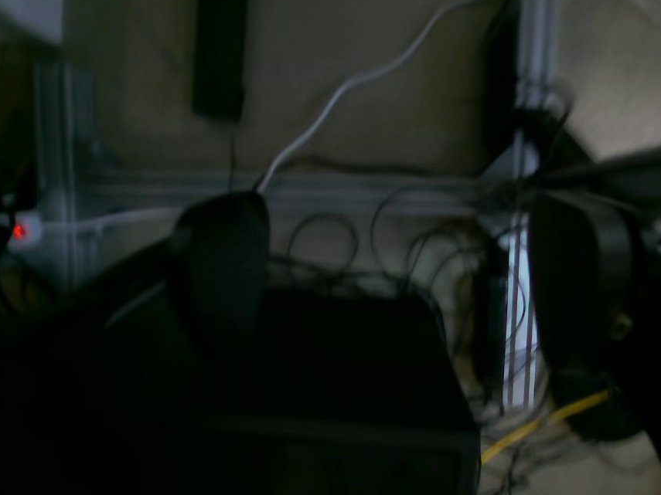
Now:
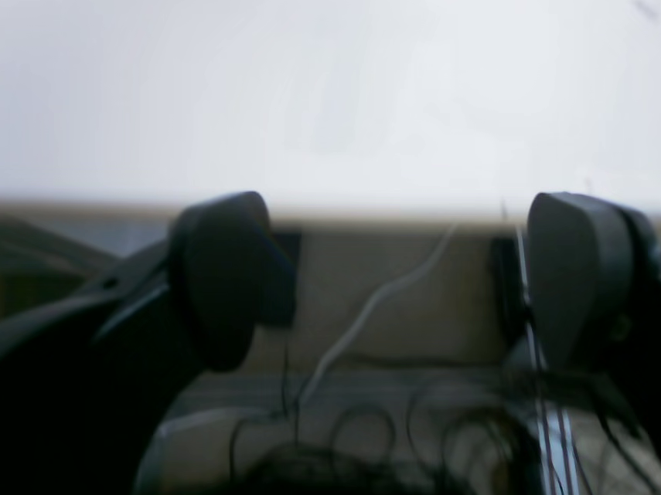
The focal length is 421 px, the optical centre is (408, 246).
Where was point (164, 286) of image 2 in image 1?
on the gripper
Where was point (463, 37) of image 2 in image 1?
out of view
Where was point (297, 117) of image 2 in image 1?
out of view
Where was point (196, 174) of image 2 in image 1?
out of view
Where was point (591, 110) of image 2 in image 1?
out of view
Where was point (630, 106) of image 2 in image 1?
out of view
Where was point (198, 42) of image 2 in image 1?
out of view
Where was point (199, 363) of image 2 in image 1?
on the gripper
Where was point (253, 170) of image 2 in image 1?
out of view
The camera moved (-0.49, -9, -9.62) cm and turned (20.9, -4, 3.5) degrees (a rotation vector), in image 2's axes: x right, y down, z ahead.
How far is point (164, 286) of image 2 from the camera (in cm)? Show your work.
Match in image 1: it moves with the camera, so can't triangulate
Depth ≈ 7.2 cm
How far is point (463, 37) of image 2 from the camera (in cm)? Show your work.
Match in image 1: out of view, so can't triangulate
Depth ≈ 20.4 cm
